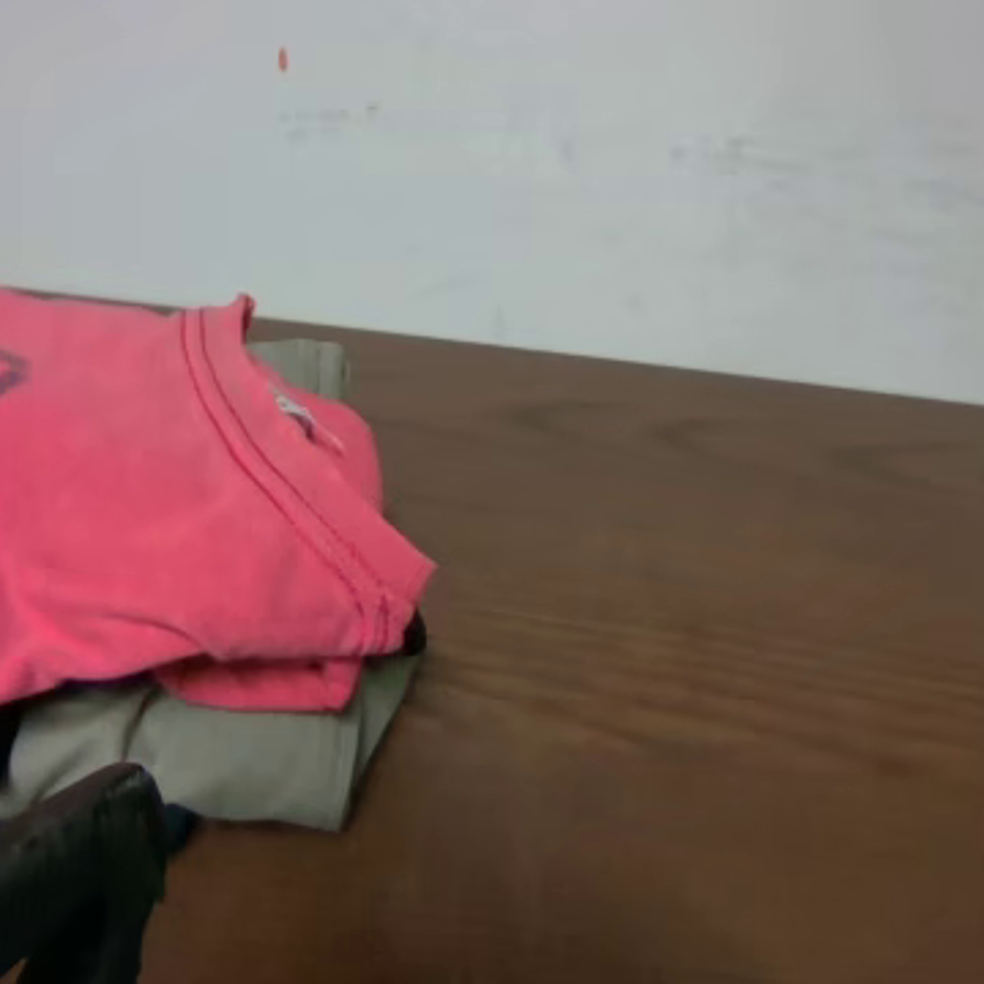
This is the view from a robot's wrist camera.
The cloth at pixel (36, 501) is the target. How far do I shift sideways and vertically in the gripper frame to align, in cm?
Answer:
Left: 14.8 centimeters and down: 3.4 centimeters.
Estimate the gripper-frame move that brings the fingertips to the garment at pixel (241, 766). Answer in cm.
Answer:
Left: 9.9 centimeters, down: 11.0 centimeters and forward: 12.2 centimeters.
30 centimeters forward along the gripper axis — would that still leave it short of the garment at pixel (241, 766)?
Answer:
No.
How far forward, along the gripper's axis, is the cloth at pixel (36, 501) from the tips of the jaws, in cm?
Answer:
14.1 centimeters.
